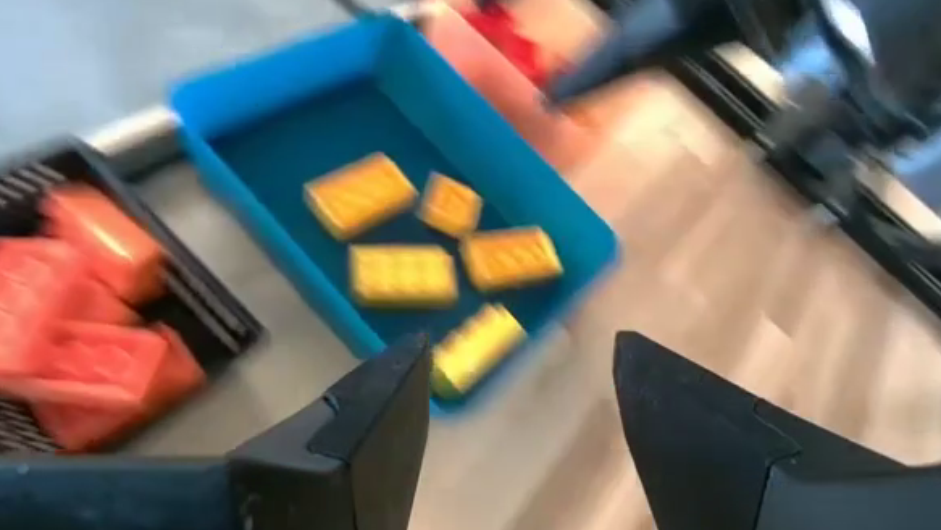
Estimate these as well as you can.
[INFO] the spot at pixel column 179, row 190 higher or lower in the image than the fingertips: higher
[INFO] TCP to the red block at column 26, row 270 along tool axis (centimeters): 13
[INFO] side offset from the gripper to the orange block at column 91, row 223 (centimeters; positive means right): -22
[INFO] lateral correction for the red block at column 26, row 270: left
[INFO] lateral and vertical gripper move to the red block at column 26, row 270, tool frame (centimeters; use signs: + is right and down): -23, 3
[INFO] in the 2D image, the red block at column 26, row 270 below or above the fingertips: above
